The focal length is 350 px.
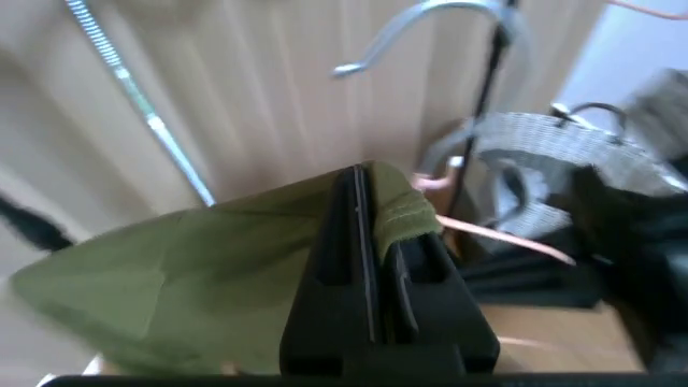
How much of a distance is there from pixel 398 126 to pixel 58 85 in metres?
0.788

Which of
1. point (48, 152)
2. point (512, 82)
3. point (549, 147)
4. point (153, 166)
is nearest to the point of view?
point (48, 152)

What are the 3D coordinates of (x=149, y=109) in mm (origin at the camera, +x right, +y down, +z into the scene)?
(-322, -136, 589)

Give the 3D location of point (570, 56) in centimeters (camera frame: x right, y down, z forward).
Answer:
(84.4, -49.2, 129.3)

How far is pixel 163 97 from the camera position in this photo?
0.585 m

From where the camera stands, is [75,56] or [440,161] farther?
[440,161]

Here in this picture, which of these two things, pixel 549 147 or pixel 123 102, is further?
pixel 549 147

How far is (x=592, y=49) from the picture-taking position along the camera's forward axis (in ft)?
4.134

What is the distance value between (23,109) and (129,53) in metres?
0.196

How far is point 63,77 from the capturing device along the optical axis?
521 mm

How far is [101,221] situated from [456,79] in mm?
958

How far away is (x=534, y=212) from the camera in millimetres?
787

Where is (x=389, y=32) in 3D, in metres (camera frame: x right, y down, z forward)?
(0.111, -0.363, 0.812)

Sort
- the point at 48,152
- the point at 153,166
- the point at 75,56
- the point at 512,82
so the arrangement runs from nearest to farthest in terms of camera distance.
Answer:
the point at 75,56, the point at 48,152, the point at 153,166, the point at 512,82

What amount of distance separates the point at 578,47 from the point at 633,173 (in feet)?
2.095

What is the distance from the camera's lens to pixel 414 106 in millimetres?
984

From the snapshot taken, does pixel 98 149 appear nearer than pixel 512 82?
Yes

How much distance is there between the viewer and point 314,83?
2.582 feet

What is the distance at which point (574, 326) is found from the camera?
3.461 feet

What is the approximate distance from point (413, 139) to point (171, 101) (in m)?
0.705

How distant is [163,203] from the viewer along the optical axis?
0.795 metres

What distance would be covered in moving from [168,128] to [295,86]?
0.969 feet

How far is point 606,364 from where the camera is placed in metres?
0.980
